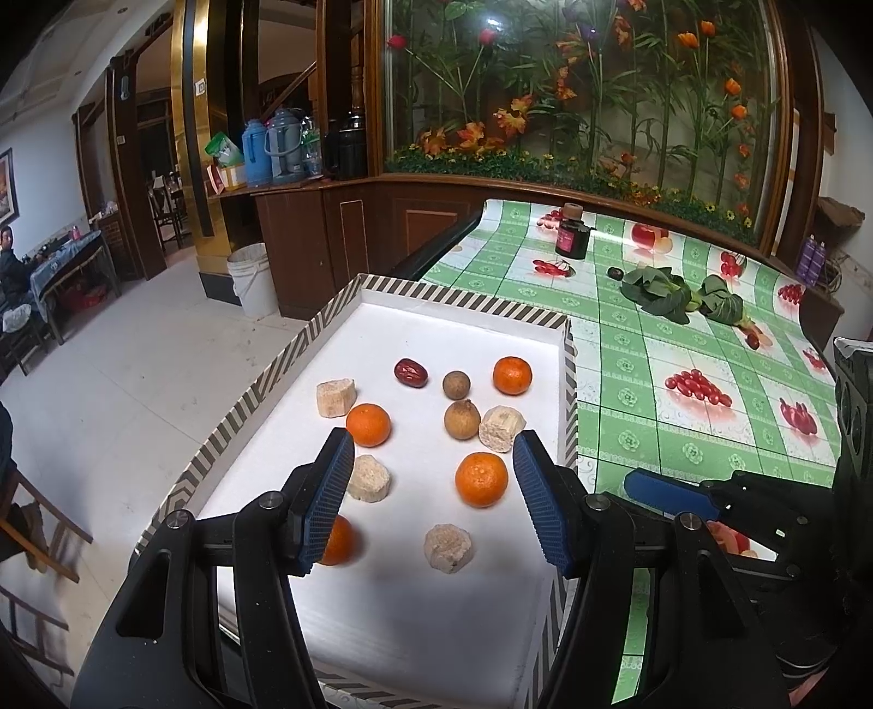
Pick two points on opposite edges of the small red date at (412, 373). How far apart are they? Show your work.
True size: about 2.9 cm
Edges: (395, 365), (427, 381)
Size in pixels = sqrt((427 - 395)^2 + (381 - 365)^2) = 36 px
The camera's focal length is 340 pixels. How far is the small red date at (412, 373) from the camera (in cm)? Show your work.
Distance = focal length * true size / size in pixels = 340 * 2.9 / 36 = 27.4 cm
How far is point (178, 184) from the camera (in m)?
2.817
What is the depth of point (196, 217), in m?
1.641
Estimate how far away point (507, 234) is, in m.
0.617
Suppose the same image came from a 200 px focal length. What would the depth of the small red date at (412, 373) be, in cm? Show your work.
Distance = focal length * true size / size in pixels = 200 * 2.9 / 36 = 16.1 cm
